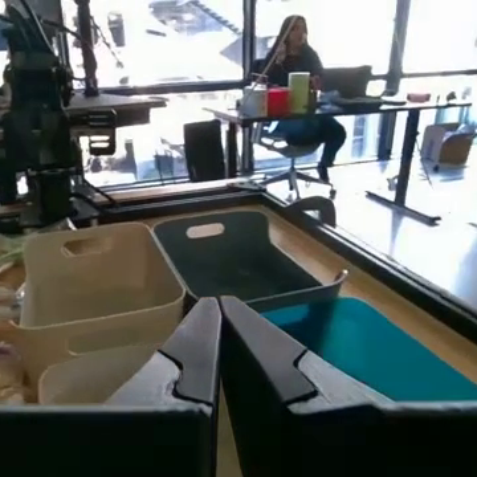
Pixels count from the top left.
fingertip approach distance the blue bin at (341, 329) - 21.0 centimetres
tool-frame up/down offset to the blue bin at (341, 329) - 14.0 centimetres down
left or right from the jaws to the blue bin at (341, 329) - right
